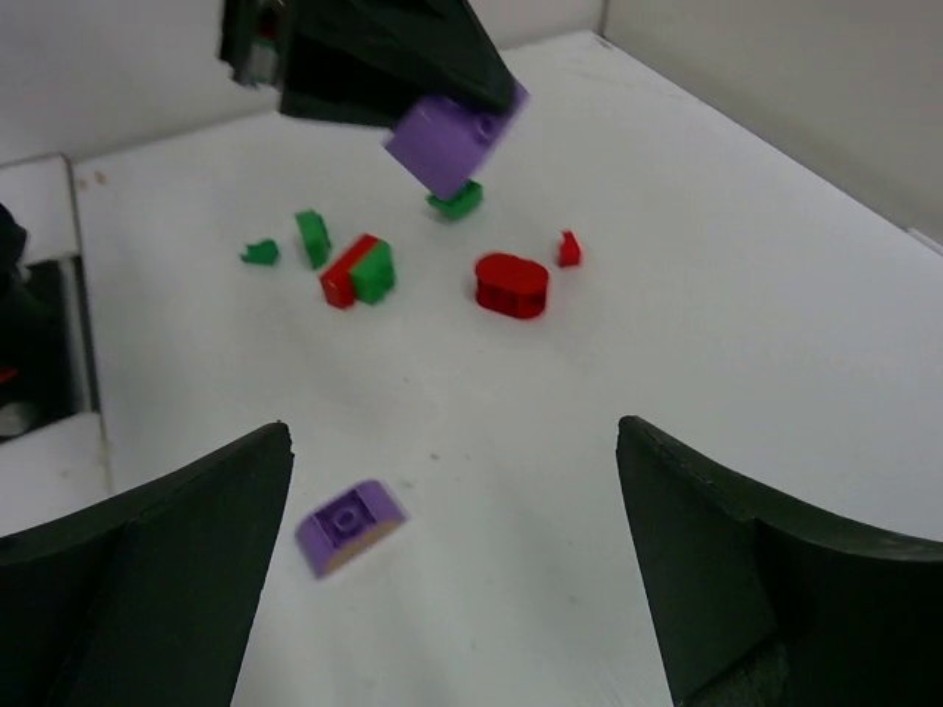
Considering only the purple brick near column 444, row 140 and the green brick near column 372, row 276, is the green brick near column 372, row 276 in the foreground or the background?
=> The background
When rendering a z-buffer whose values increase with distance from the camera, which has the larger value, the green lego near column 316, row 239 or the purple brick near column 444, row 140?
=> The green lego
